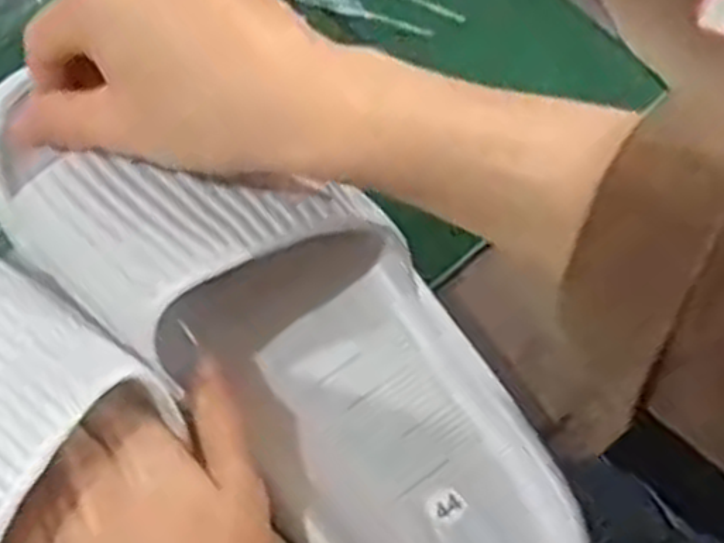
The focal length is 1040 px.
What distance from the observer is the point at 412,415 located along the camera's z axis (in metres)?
0.382

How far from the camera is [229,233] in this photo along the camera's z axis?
1.159 ft

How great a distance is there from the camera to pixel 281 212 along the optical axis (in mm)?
365

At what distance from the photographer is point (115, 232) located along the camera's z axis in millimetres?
359

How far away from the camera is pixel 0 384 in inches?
12.78

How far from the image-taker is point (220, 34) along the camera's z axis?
337 millimetres

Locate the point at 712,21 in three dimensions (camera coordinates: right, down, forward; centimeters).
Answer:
(14.9, -10.5, 50.4)

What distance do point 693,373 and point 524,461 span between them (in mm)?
77

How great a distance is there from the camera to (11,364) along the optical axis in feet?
1.077

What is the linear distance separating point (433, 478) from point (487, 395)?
0.037 meters

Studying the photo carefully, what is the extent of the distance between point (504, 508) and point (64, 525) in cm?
15.6

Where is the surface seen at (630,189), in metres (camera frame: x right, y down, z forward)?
(0.074, -0.021, 0.316)

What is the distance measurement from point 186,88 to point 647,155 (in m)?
0.141

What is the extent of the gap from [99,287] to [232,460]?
77 millimetres

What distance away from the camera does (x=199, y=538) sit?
1.053 ft

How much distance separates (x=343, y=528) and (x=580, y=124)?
0.501 feet

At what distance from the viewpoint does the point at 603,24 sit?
0.493 m

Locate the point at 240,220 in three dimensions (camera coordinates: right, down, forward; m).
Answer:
(-0.042, -0.017, 0.359)
